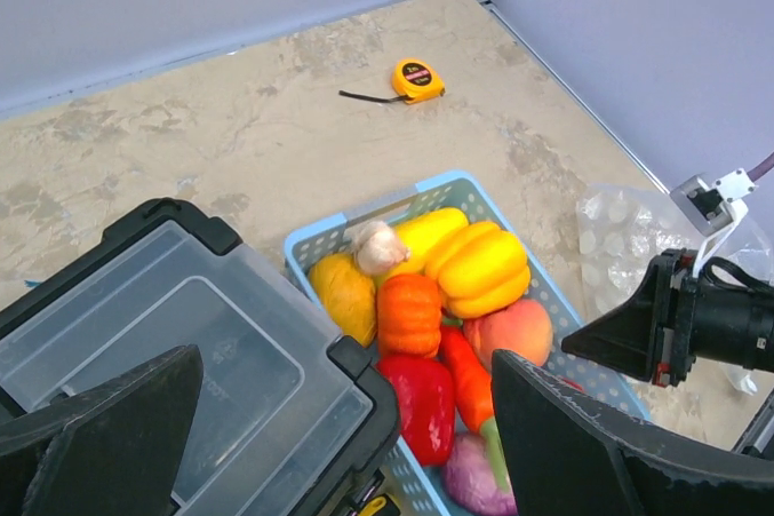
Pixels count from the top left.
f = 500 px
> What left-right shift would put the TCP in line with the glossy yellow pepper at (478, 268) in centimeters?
I'd say 10.1 centimetres right.
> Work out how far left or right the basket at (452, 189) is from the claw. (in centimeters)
8.9 centimetres right, more or less.
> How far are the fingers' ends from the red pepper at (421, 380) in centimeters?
Distance is 26.3 centimetres.
